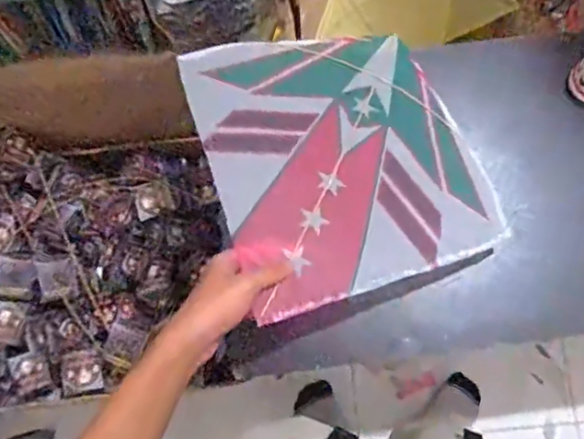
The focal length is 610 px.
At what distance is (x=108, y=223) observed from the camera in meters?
1.077

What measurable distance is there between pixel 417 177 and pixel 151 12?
1.263 feet

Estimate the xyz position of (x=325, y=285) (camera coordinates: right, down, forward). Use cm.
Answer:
(3.5, 6.8, 63.2)

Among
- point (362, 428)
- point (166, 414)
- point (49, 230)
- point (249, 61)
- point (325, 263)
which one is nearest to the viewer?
point (166, 414)

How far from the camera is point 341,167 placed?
69.3 centimetres

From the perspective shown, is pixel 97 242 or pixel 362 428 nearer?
pixel 97 242

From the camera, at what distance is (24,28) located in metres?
0.766

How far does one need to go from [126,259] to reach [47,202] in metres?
0.165

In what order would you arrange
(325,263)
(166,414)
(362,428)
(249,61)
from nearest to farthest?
(166,414) < (325,263) < (249,61) < (362,428)

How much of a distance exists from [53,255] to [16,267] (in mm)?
65

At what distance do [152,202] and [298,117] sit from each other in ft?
1.498

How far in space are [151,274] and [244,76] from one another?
0.481 meters

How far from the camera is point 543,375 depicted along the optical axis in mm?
1455

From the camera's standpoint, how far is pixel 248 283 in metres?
0.584

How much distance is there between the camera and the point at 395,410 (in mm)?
1387

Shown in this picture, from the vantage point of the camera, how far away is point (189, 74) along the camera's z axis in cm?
68.8

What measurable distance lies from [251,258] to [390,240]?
6.42 inches

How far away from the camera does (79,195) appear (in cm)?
107.4

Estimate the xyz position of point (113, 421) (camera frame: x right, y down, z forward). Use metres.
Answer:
(-0.137, 0.155, 0.492)

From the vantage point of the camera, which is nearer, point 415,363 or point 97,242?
point 97,242

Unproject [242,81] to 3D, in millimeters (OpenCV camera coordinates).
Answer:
(-58, -163, 713)

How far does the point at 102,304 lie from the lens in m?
1.055

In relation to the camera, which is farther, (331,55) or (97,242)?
(97,242)
